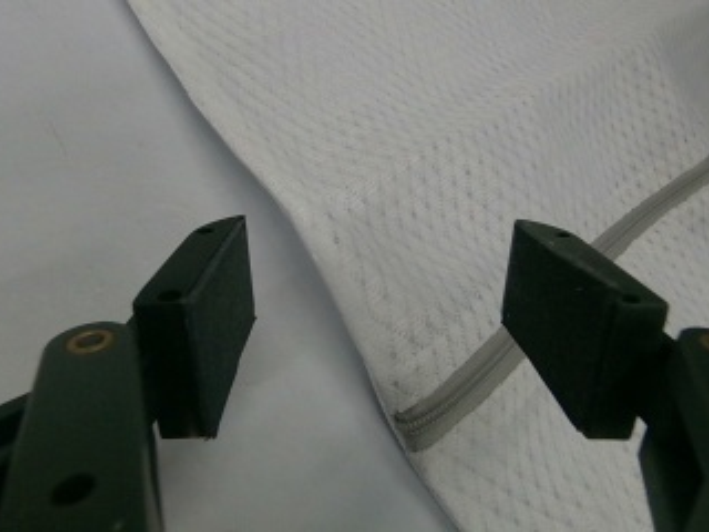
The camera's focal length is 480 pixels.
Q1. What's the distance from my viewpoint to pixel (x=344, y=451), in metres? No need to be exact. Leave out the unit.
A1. 0.13

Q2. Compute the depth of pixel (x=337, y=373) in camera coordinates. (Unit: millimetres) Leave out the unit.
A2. 137

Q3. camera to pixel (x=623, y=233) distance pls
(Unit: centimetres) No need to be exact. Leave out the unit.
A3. 21

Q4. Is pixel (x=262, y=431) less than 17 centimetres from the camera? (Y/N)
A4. Y

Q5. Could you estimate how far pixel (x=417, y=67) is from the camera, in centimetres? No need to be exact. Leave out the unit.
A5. 20

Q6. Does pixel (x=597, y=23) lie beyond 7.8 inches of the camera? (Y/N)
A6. Y

